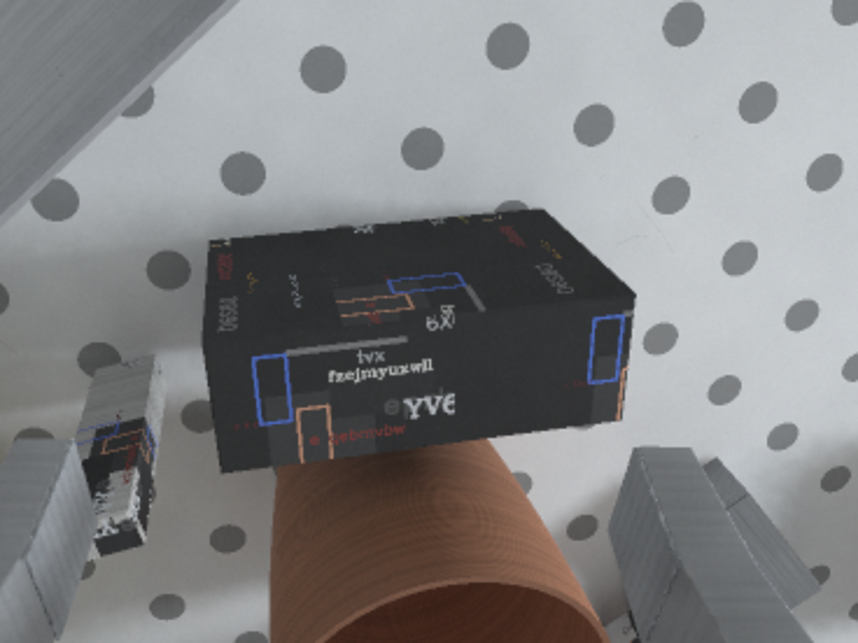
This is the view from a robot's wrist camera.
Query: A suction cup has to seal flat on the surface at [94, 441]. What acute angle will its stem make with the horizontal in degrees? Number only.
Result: 0
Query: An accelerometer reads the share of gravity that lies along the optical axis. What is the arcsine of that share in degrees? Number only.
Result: 59
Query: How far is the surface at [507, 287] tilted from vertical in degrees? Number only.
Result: 0
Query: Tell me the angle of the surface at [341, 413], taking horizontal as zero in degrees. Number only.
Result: 0
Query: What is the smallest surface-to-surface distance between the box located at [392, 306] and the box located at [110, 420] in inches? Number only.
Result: 0.9
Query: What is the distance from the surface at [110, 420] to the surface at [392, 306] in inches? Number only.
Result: 3.6
